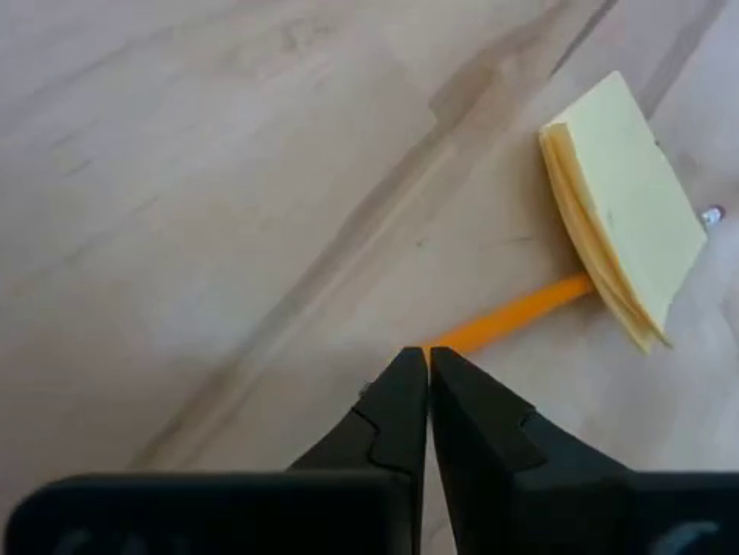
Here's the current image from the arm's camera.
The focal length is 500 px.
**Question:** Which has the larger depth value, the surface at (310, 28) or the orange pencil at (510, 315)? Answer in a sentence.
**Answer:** Between the surface at (310, 28) and the orange pencil at (510, 315), the more distant from the lens is the orange pencil at (510, 315).

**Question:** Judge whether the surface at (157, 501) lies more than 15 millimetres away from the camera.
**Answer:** Yes.

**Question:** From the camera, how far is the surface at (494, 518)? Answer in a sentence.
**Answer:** The depth of the surface at (494, 518) is 64 millimetres.

